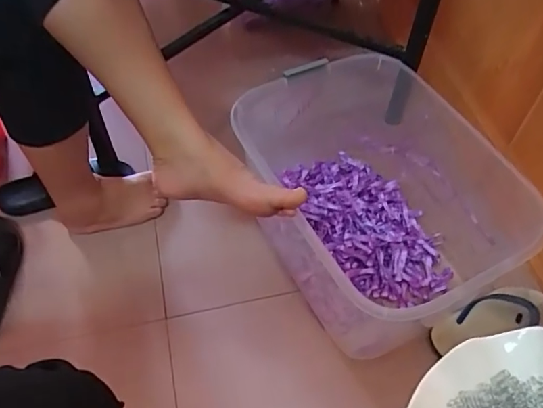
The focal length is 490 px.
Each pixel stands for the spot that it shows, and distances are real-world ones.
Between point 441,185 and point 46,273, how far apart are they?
0.816m

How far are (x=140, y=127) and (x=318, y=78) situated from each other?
0.477 metres

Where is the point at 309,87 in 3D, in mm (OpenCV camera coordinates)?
(78, -240, 1020)

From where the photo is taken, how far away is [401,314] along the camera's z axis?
0.600 m

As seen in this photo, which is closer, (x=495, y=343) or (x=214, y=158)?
(x=495, y=343)

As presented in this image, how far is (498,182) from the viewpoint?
94.1cm

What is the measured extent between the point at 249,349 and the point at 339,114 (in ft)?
1.796

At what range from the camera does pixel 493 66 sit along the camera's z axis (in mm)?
918

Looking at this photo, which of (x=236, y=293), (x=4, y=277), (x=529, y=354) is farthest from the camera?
(x=236, y=293)

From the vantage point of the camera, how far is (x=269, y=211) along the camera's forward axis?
662mm

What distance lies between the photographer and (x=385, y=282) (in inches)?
34.53

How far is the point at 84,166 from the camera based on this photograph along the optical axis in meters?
0.846

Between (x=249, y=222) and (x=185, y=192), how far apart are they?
0.945ft

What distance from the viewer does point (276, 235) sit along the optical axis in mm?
891

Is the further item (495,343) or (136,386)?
(136,386)

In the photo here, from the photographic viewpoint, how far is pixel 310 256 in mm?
890

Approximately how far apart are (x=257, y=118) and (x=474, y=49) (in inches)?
18.00

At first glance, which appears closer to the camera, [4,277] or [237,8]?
[4,277]

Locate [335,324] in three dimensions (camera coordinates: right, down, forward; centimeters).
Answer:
(11.0, 20.6, 83.7)

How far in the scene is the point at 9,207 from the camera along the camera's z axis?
0.950 m

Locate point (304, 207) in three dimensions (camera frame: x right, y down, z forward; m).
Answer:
(0.062, 0.007, 0.924)

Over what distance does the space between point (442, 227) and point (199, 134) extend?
0.561m

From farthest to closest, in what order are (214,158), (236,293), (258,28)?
(258,28) > (236,293) > (214,158)
